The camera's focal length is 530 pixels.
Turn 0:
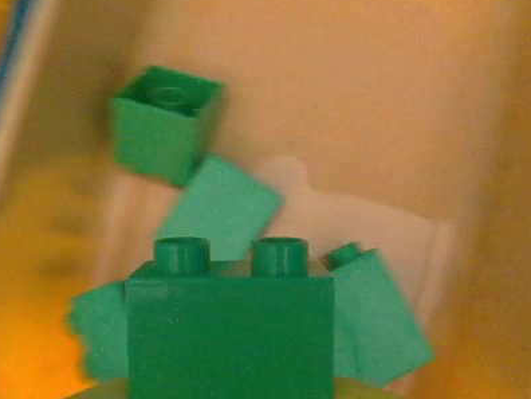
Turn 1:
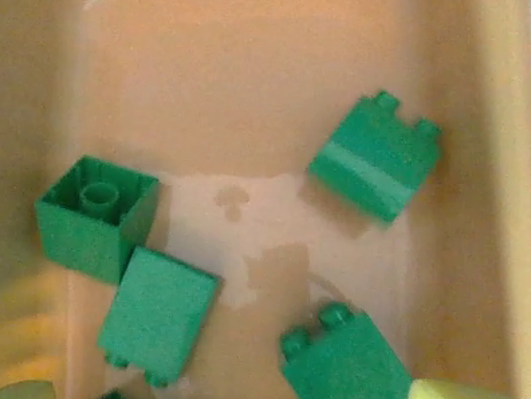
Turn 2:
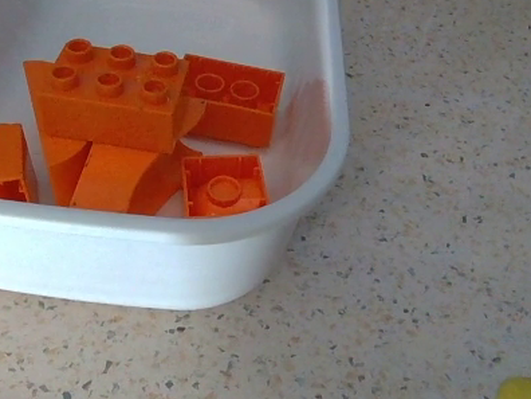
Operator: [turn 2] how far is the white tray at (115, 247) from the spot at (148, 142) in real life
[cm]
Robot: Somewhere around 6.1 cm.
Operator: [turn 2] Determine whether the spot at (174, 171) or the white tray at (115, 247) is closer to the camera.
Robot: I'd say the white tray at (115, 247).
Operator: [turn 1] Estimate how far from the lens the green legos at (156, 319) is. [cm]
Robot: That's 17.8 cm.
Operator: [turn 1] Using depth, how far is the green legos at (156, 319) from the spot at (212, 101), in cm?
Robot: Just about 8.5 cm.
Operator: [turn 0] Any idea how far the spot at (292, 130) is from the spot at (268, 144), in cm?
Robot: ~1.1 cm
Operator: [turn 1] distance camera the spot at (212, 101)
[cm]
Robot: Maybe 20.3 cm.
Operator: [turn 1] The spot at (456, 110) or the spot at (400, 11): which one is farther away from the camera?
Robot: The spot at (400, 11), by depth.
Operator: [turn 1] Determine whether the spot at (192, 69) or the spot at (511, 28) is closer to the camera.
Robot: The nearer one is the spot at (511, 28).
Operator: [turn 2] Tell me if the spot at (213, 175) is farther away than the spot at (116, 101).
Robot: yes
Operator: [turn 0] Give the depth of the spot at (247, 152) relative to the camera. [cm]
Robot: Roughly 20.6 cm from the viewpoint.
